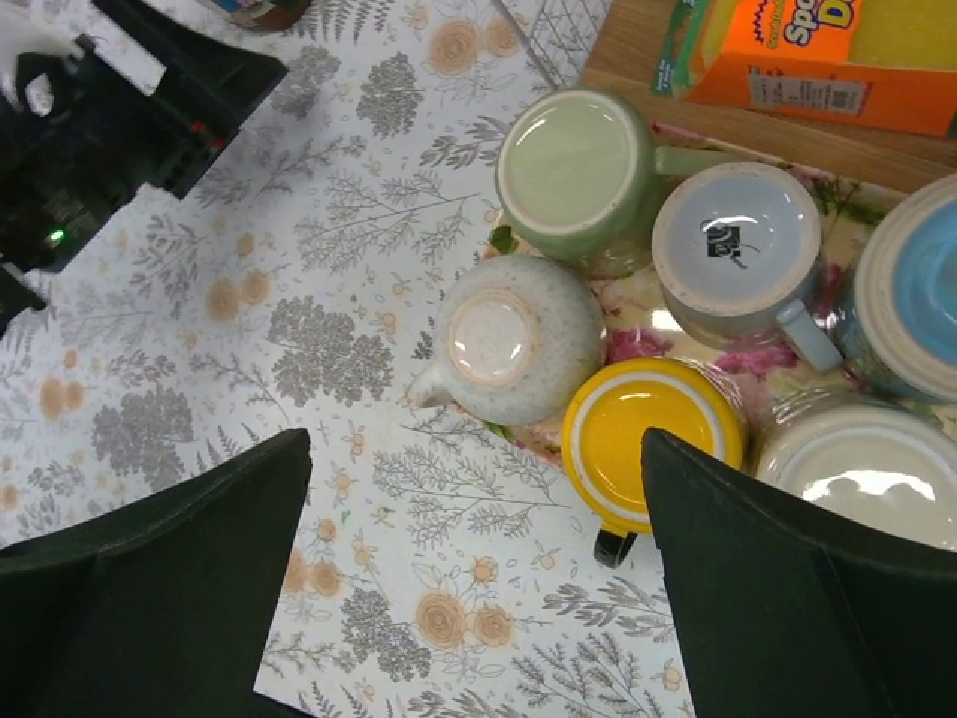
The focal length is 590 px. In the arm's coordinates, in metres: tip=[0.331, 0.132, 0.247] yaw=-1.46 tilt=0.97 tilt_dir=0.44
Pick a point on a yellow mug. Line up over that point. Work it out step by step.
Yellow mug: pixel (685, 400)
Spot straight below the gripper: (609, 412)
Gap right in the image ≈ 0.034 m
Gap up in the image ≈ 0.005 m
Image right, in the arm's axes = (cos(yaw), sin(yaw)) = (cos(-1.46), sin(-1.46)) = (0.111, -0.994)
Image up, in the arm's axes = (-sin(yaw), cos(yaw)) = (0.994, 0.111)
Move = gap right * image right + gap up * image up = 0.034 * (0.111, -0.994) + 0.005 * (0.994, 0.111) = (0.009, -0.033) m
Goal = tip + move = (0.331, 0.132) + (0.009, -0.033) = (0.340, 0.099) m
Length of the move = sqrt(0.009^2 + (-0.033)^2) = 0.034 m
Lined up to begin with (within 0.02 m)? 0.034 >= 0.02, so no
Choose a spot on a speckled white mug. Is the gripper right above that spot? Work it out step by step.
Speckled white mug: pixel (519, 325)
Spot straight below the gripper: (609, 412)
Gap right in the image ≈ -0.046 m
Gap up in the image ≈ 0.042 m
Image right, in the arm's axes = (cos(yaw), sin(yaw)) = (cos(-1.46), sin(-1.46)) = (0.111, -0.994)
Image up, in the arm's axes = (-sin(yaw), cos(yaw)) = (0.994, 0.111)
Move = gap right * image right + gap up * image up = -0.046 * (0.111, -0.994) + 0.042 * (0.994, 0.111) = (0.037, 0.050) m
Goal = tip + move = (0.331, 0.132) + (0.037, 0.050) = (0.368, 0.182) m
Length of the move = sqrt(0.037^2 + 0.050^2) = 0.062 m
Lined up (within 0.02 m)? 0.062 >= 0.02, so no
